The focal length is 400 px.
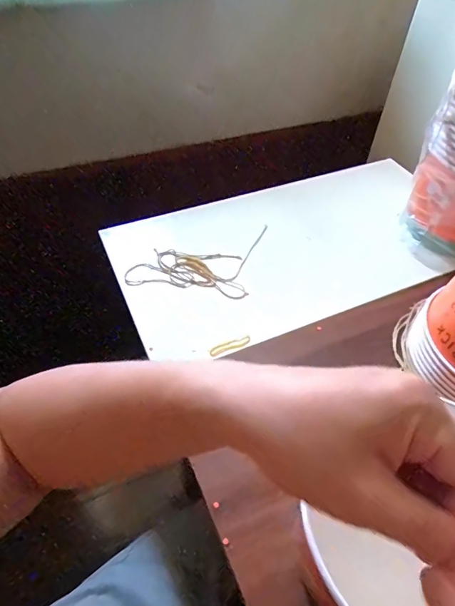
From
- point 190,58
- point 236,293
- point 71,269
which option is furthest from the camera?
point 190,58

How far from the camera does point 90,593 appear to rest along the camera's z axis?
0.49 m

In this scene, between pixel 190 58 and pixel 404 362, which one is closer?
pixel 404 362

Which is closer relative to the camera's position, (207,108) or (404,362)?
(404,362)

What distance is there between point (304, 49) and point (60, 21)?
23.90 inches

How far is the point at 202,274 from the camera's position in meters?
0.56

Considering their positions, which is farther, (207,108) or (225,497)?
(207,108)

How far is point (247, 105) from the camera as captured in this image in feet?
2.99

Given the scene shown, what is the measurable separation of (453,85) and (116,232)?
0.49 metres

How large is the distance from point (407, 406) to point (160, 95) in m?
0.76

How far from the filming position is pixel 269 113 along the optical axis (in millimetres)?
955

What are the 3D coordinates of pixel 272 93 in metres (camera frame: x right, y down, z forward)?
(0.105, -0.487, 0.922)

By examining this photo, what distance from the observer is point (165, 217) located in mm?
647

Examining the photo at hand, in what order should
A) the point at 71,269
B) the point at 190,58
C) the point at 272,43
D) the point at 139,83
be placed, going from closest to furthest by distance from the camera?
the point at 71,269 → the point at 139,83 → the point at 190,58 → the point at 272,43

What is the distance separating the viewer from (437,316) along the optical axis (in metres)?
0.43

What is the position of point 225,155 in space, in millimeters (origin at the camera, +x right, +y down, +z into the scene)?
(-4, -343, 921)

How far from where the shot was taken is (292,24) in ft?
2.73

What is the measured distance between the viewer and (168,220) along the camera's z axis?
25.65 inches

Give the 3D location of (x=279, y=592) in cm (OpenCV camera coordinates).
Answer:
(4.2, 23.5, 32.2)

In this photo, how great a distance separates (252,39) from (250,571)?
0.90 meters

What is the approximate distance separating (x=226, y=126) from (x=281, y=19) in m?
0.23

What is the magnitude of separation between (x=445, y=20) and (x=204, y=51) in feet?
1.51

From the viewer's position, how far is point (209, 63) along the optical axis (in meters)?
0.80
